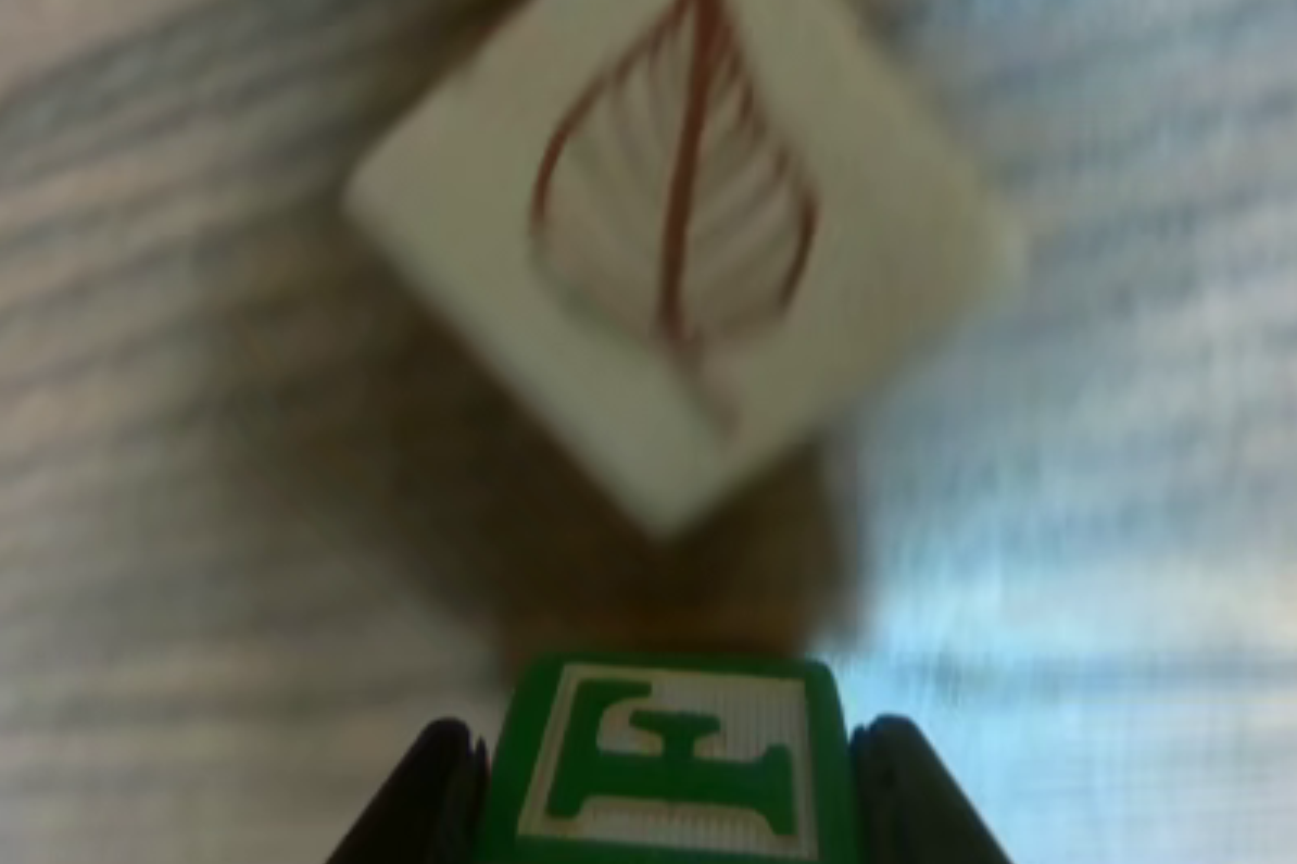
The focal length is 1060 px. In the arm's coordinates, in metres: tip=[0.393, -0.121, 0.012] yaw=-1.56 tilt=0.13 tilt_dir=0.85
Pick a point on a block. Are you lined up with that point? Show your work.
Block: at (666, 846)
Where the gripper would land: (642, 781)
Gap right in the image ≈ 0.004 m
Gap up in the image ≈ 0.008 m (as if seen from straight overhead; perspective puts the point's pixel below the landing spot)
Image right, in the arm's axes = (cos(yaw), sin(yaw)) = (cos(-1.56), sin(-1.56)) = (0.011, -1.000)
Image up, in the arm's axes = (-sin(yaw), cos(yaw)) = (1.000, 0.011)
Move = gap right × image right + gap up × image up = 0.004 × (0.011, -1.000) + 0.008 × (1.000, 0.011) = (0.008, -0.004) m
New position = tip + move = (0.393, -0.121) + (0.008, -0.004) = (0.401, -0.125) m
Distance to move = √(0.008² + (-0.004)²) = 0.009 m
Lined up (within 0.02 m)? 0.009 < 0.02, so yes
